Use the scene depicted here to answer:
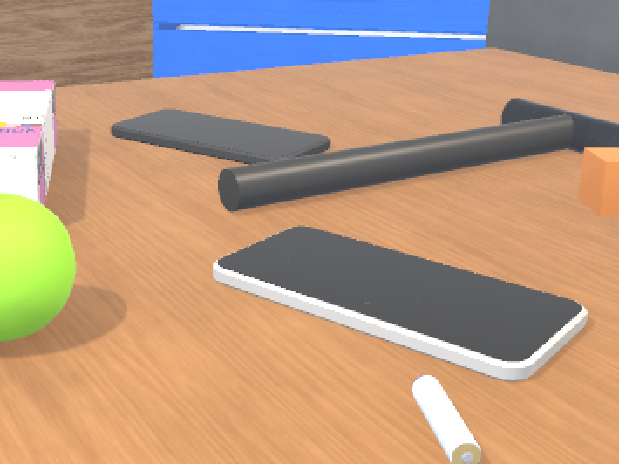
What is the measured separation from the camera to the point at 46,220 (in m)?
0.371

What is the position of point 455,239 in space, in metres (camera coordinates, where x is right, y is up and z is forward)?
(0.078, -0.004, 0.513)

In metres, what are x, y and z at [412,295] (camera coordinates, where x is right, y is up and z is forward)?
(0.045, -0.028, 0.422)

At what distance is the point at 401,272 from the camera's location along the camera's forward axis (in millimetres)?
446

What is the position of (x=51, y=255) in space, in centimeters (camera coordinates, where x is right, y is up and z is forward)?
(-10.0, -0.9, 36.5)

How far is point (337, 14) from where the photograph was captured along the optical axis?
1.683 m

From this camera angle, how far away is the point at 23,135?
514 millimetres

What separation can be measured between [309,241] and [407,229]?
7.1 cm

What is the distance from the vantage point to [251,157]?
0.628 meters

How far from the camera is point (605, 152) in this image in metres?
0.566

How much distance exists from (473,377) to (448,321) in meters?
0.033

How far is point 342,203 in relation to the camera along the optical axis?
0.564 metres

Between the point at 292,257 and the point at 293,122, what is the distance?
303 millimetres

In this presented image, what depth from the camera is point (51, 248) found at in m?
0.365

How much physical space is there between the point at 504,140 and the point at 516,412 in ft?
1.049

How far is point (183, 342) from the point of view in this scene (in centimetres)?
38.9
